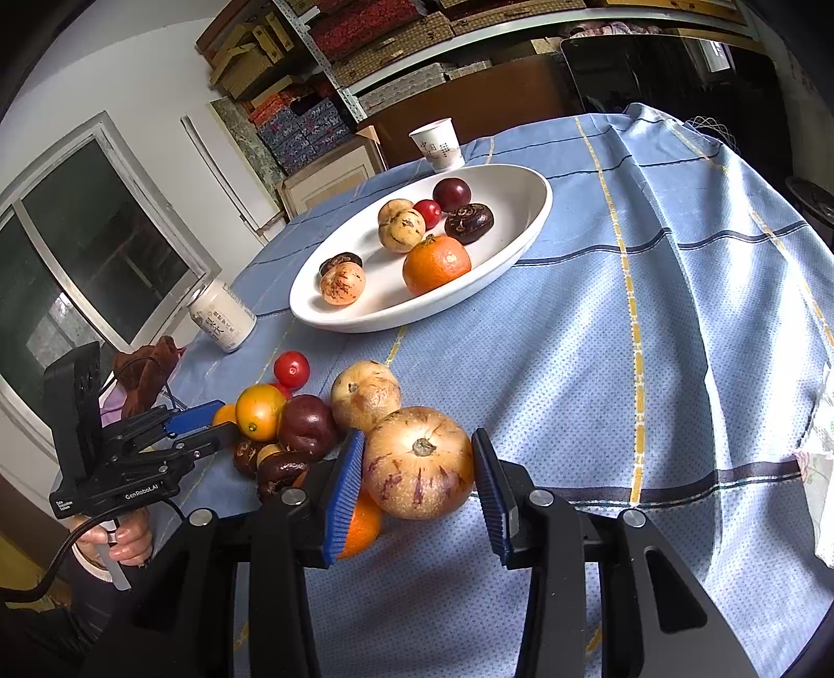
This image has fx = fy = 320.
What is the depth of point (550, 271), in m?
0.204
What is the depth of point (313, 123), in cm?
123.5
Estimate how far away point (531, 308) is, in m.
0.191
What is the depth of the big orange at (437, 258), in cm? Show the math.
Physical size ~ 4.4 cm
Opposite edges: (403, 276), (463, 246)
Size in the image = sqrt((463 - 403)**2 + (276 - 246)**2) = 67 px
Distance from the camera = focal length * physical size / size in the image = 320 * 4.4 / 67 = 21.0 cm
